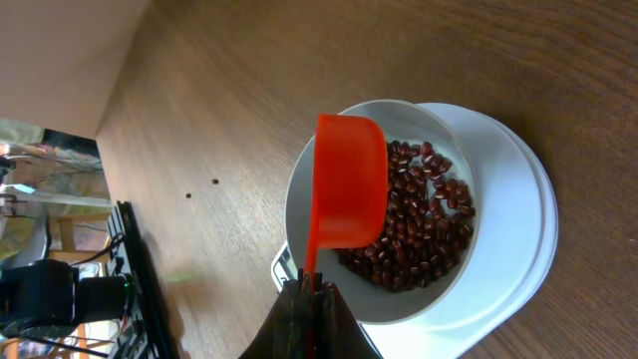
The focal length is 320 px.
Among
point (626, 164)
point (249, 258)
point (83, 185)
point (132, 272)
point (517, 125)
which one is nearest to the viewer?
point (626, 164)

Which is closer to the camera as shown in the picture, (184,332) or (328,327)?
(328,327)

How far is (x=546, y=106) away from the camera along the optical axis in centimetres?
20.3

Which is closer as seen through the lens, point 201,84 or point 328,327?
point 328,327

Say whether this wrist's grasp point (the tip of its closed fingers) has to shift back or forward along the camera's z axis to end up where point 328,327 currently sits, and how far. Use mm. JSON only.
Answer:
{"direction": "back", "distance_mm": 28}

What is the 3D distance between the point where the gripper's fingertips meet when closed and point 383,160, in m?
0.051

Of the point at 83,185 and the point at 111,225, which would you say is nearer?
the point at 111,225

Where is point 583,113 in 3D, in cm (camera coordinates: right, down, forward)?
(15.9, -3.9, 19.1)

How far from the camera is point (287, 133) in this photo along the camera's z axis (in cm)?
35.8

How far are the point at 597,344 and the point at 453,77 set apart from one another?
188 millimetres

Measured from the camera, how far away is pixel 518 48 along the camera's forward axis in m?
0.220

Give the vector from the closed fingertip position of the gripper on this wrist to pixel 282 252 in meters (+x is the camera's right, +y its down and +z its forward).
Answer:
(-0.031, 0.035, 0.210)

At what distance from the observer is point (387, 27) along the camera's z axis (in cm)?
29.5

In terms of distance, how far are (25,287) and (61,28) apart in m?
0.597

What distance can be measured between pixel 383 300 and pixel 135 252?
491mm

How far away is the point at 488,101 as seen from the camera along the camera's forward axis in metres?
0.226

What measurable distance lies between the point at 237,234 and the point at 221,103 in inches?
7.66

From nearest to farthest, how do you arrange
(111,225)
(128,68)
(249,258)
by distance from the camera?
(249,258)
(111,225)
(128,68)

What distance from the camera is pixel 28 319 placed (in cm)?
37.1

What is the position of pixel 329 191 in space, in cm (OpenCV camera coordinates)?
(0.4, 0.4, 10.7)

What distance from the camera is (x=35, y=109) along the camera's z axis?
0.770 meters

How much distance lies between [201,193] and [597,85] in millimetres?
425

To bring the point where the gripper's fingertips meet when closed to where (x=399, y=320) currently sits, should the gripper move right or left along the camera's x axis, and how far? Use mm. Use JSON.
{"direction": "right", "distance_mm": 39}

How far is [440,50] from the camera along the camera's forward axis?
0.845ft

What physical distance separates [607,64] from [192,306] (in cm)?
46.9

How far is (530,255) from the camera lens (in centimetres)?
16.5

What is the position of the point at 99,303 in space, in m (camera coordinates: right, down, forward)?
(-0.300, 0.173, 0.443)
